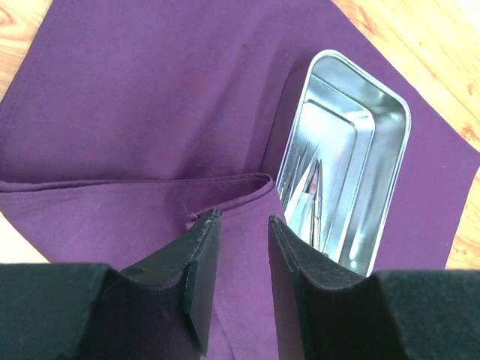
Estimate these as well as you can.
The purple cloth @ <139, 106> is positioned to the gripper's left.
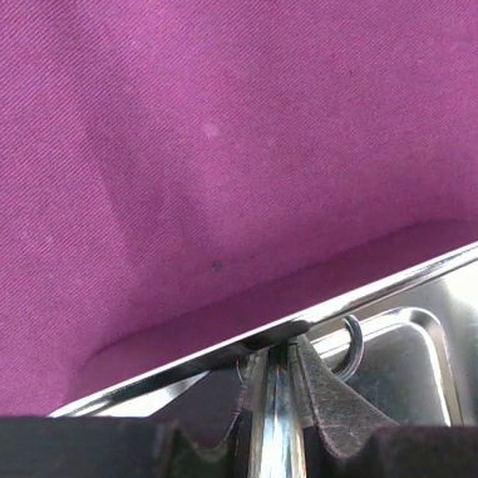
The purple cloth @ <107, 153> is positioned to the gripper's left.
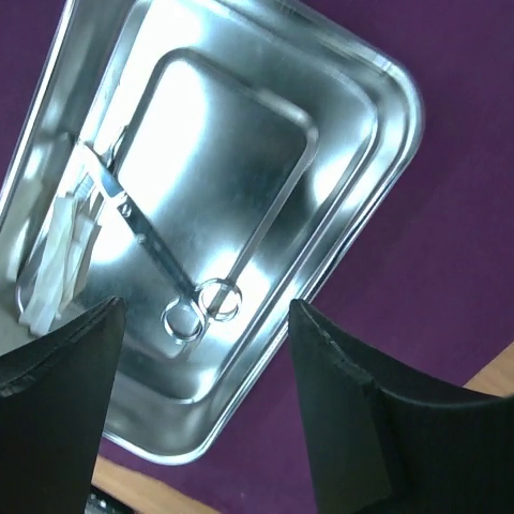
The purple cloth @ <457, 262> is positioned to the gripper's right.
